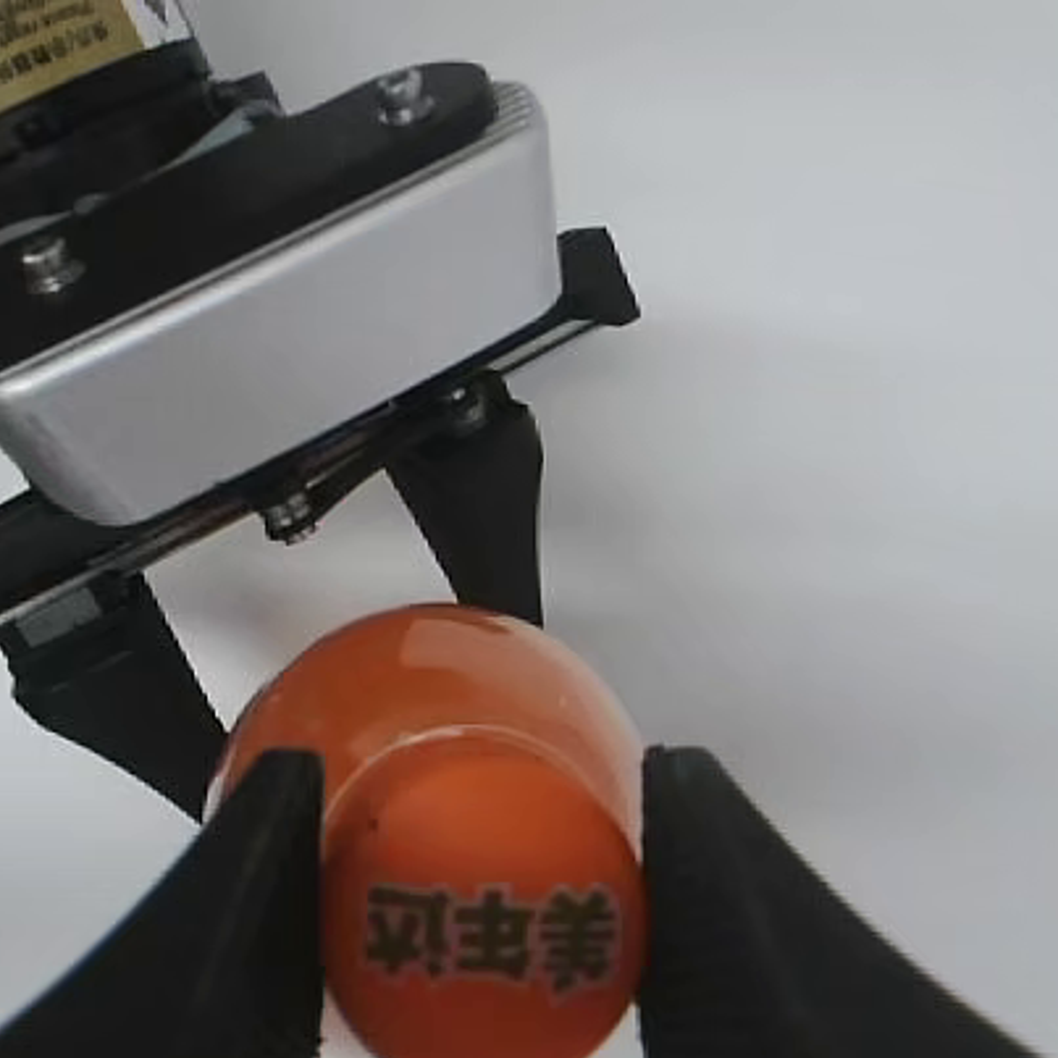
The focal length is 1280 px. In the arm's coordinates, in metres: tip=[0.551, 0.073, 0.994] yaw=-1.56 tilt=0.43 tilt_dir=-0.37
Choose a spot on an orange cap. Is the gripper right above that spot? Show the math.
Orange cap: at (486, 925)
Where the gripper would land: (487, 852)
Gap right in the image ≈ -0.003 m
Gap up in the image ≈ -0.004 m
Image right, in the arm's axes = (cos(yaw), sin(yaw)) = (cos(-1.56), sin(-1.56)) = (0.011, -1.000)
Image up, in the arm's axes = (-sin(yaw), cos(yaw)) = (1.000, 0.011)
Move = gap right × image right + gap up × image up = -0.003 × (0.011, -1.000) + (-0.004) × (1.000, 0.011) = (-0.004, 0.003) m
New position = tip + move = (0.551, 0.073) + (-0.004, 0.003) = (0.547, 0.076) m
Distance to move = √((-0.004)² + 0.003²) = 0.005 m
Lined up (within 0.02 m)? 0.005 < 0.02, so yes
